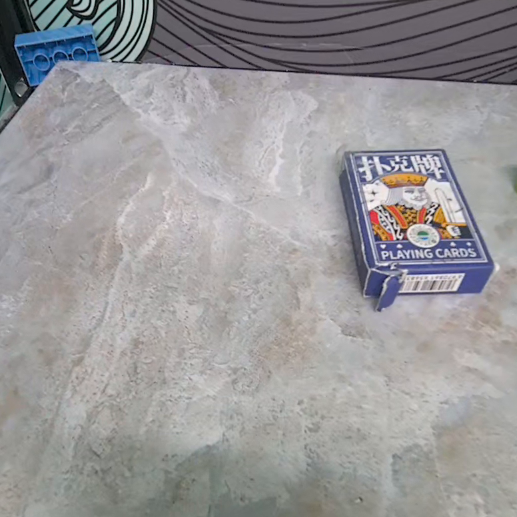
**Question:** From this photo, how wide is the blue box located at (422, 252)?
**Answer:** approximately 6.4 centimetres

